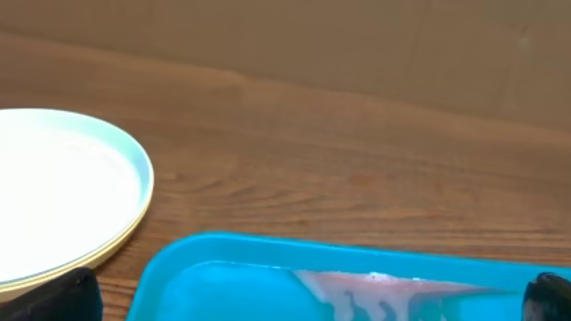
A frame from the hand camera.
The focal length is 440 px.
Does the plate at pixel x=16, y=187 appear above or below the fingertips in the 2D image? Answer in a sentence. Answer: The plate at pixel x=16, y=187 appears above the fingertips in the 2D image.
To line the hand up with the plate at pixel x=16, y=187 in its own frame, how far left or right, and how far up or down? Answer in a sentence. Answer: To line the gripper up with the plate at pixel x=16, y=187 in its own frame, it should move 224mm left and 107mm down.
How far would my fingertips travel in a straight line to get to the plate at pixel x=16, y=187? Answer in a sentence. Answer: From the fingertips, the distance to the plate at pixel x=16, y=187 comes to 323mm.
